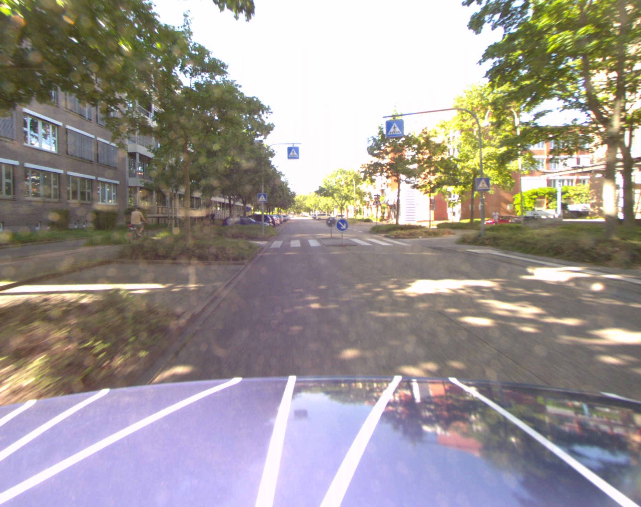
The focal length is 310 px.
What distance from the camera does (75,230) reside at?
20054 mm

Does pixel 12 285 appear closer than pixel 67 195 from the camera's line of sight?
Yes

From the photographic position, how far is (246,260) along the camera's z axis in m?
10.4

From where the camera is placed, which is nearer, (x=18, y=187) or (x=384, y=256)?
(x=384, y=256)

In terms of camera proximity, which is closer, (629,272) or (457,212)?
(629,272)

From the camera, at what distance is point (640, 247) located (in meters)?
8.63

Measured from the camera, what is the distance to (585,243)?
9.44 m

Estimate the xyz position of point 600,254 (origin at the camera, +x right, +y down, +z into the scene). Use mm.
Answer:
(7247, -38, 8882)

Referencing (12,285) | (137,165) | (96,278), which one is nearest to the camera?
(12,285)

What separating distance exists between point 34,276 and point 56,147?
20052 mm

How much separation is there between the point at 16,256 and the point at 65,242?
500cm

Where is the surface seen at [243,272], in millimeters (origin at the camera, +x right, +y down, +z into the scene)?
(-2315, 541, 9208)

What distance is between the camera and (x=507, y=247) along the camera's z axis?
40.6 feet

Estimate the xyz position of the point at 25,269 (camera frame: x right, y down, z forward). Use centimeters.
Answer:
(-815, 45, 800)

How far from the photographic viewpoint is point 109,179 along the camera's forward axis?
27.1 m

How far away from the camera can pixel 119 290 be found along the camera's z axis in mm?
6716

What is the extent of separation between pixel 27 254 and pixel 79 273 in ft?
15.4

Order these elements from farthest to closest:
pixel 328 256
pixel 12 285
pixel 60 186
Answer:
1. pixel 60 186
2. pixel 328 256
3. pixel 12 285

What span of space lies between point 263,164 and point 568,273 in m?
15.0

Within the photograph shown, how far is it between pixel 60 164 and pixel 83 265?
62.1ft

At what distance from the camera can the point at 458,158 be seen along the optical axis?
24.8 meters

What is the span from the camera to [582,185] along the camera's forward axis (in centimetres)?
4544

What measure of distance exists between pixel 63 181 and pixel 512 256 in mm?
28194
